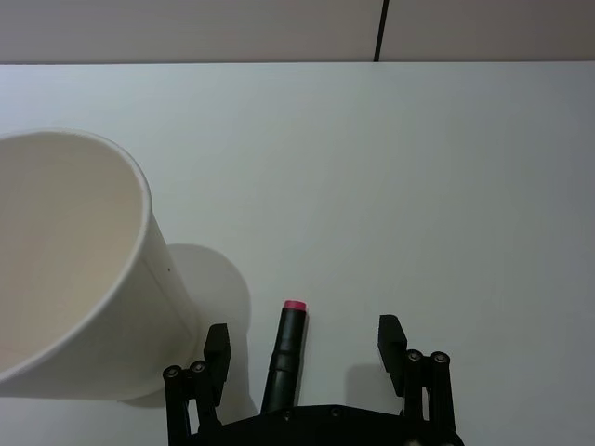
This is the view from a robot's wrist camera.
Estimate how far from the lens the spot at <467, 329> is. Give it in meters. 0.223
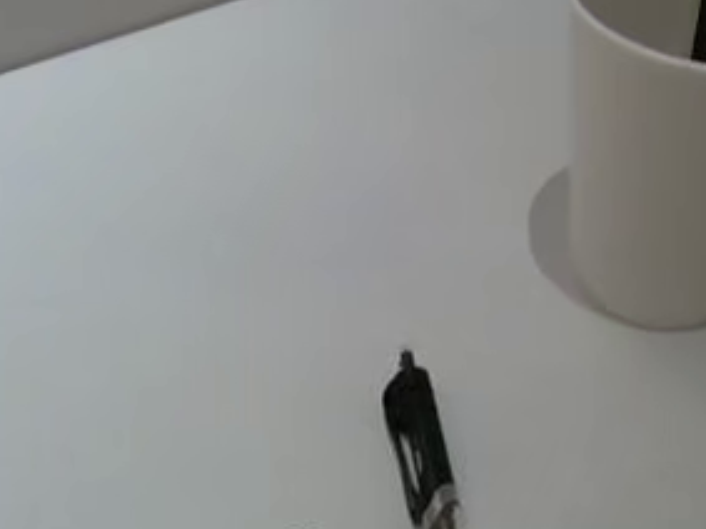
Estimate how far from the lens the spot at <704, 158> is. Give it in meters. 0.286
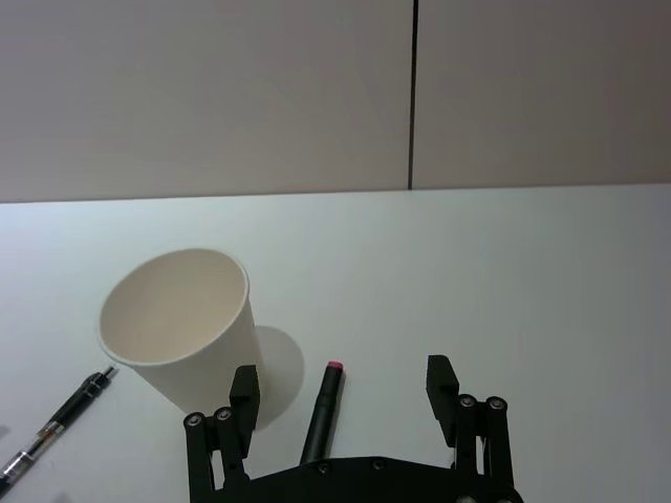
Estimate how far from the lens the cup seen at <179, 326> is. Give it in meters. 0.303
